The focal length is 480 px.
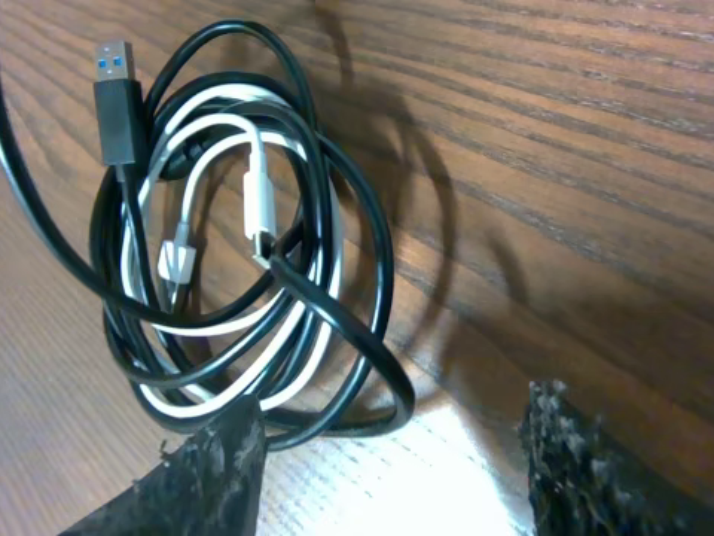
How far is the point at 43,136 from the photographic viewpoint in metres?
0.27

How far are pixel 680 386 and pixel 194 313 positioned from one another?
0.15m

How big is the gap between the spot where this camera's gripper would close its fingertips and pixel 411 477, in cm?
4.1

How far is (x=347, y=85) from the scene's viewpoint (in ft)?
0.53

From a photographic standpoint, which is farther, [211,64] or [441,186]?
[211,64]

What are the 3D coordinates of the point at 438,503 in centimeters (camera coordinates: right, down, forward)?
(2.1, 6.1, 12.3)

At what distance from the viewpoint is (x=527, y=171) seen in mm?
124

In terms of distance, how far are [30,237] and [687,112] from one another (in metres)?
0.29

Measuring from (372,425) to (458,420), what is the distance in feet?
0.08

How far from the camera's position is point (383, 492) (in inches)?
5.19

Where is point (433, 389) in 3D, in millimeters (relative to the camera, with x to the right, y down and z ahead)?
(21, 32, 129)

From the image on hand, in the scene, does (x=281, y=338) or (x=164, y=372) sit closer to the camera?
(x=281, y=338)

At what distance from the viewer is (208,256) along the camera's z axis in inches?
7.21

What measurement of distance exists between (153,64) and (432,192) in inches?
6.25

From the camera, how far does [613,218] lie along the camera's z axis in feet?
0.36

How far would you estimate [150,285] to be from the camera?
17.2cm

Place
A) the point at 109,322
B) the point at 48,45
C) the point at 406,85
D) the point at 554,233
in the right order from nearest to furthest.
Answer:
the point at 554,233, the point at 406,85, the point at 109,322, the point at 48,45

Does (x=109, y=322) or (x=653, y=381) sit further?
(x=109, y=322)

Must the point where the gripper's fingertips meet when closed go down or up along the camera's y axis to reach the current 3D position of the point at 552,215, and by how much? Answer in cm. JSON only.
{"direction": "up", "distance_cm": 4.8}

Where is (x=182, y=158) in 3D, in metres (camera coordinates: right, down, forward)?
(-0.061, -0.038, 0.172)

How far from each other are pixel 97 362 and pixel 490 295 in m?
0.17

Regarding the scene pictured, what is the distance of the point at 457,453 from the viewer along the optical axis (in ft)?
0.40

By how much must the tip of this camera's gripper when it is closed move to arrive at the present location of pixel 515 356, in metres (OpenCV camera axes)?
(0.035, -0.012, 0.024)

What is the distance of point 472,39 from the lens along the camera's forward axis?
139mm

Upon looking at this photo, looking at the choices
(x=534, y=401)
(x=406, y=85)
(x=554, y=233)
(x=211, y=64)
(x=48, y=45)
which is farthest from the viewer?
(x=48, y=45)

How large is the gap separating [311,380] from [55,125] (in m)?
0.21

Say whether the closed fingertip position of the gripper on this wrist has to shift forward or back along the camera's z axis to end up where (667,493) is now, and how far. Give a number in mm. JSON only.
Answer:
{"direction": "back", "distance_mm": 39}
